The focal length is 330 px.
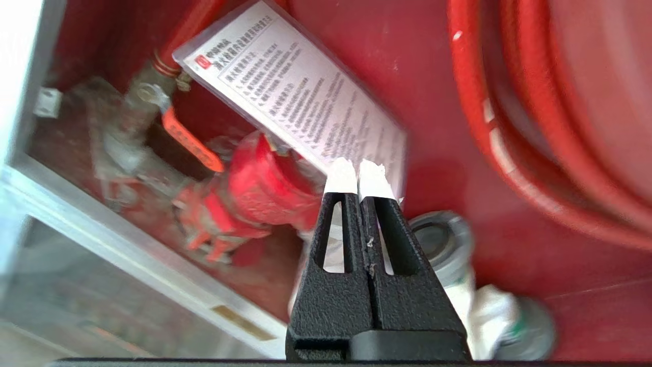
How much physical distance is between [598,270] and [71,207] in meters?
0.650

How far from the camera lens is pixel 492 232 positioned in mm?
440

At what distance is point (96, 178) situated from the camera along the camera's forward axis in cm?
38.0

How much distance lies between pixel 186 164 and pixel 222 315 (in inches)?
7.92

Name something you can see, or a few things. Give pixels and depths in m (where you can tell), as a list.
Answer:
- red hose reel (534, 127)
- card (295, 86): 0.247 m
- metal coupling (440, 245): 0.383 m

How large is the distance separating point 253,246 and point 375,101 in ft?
0.923

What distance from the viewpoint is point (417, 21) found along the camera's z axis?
29.5cm

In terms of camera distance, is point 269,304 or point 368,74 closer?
point 368,74

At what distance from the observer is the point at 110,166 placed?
0.378 meters

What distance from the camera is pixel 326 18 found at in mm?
314

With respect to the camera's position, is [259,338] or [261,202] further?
[259,338]

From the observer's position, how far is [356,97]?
30.1 cm

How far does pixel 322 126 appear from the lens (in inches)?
9.68

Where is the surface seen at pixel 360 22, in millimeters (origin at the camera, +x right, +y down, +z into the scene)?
(30, -153, 309)

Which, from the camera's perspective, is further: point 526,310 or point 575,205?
point 526,310

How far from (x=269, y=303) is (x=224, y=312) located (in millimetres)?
64

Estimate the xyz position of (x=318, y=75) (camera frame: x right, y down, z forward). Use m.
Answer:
(-0.009, -0.092, 0.277)

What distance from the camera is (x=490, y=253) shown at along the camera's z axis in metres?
0.464
